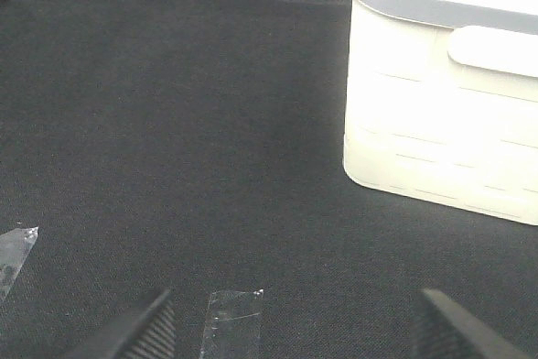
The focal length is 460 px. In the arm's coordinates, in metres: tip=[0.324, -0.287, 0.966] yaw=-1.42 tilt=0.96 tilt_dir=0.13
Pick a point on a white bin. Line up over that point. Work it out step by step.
White bin: pixel (467, 110)
Spot straight below the gripper: below the image
Offset right in the image ≈ 0.137 m
Offset up in the image ≈ 0.206 m
Image right, in the arm's axes = (cos(yaw), sin(yaw)) = (cos(-1.42), sin(-1.42)) = (0.150, -0.989)
Image up, in the arm's axes = (-sin(yaw), cos(yaw)) = (0.989, 0.150)
Move = offset right × image right + offset up × image up = 0.137 × (0.150, -0.989) + 0.206 × (0.989, 0.150) = (0.224, -0.105) m
Goal = tip + move = (0.324, -0.287) + (0.224, -0.105) = (0.548, -0.392) m
Distance to move = √(0.224² + (-0.105)²) = 0.247 m
Lined up before moving (within 0.02 m)? 0.247 ≥ 0.02, so no
